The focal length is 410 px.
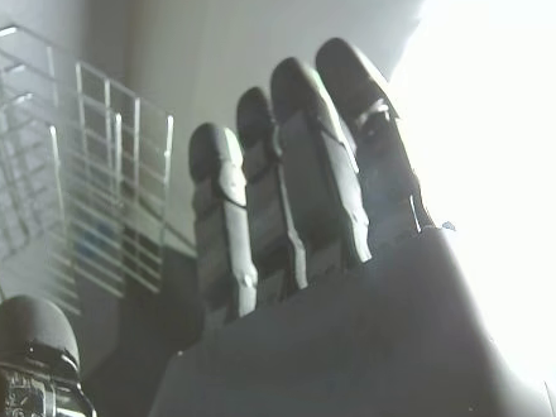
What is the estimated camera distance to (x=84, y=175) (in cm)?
45.8

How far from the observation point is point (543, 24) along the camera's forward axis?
32.6 centimetres

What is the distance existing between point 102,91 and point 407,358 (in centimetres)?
43.1

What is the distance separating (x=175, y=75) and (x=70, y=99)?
0.368 feet

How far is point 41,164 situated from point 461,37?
39.9 cm

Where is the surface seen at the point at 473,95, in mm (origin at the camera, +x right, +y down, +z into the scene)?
(176, -102, 376)

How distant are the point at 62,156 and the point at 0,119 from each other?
9.1 cm

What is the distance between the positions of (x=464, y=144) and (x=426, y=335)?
0.390m

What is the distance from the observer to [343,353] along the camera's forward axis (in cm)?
6.9

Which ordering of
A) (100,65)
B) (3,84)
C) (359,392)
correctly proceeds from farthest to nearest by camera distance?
(100,65) → (3,84) → (359,392)

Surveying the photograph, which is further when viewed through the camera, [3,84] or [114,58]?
[114,58]

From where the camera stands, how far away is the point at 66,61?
1.180 ft

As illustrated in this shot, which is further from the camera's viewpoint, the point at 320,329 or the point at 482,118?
the point at 482,118

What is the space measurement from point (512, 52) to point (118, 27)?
35.9cm

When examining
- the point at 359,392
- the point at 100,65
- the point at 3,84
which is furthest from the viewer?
the point at 100,65

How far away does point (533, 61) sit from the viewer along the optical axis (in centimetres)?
34.4

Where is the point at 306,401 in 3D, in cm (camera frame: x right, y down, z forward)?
(0.5, 3.3, 6.9)

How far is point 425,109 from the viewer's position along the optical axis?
1.295 ft

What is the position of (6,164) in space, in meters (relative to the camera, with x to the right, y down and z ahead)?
(-0.238, -0.038, 0.356)

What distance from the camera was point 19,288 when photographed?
0.460m

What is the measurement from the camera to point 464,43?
35.1cm

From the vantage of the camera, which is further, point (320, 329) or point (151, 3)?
point (151, 3)

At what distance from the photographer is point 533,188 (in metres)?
0.419
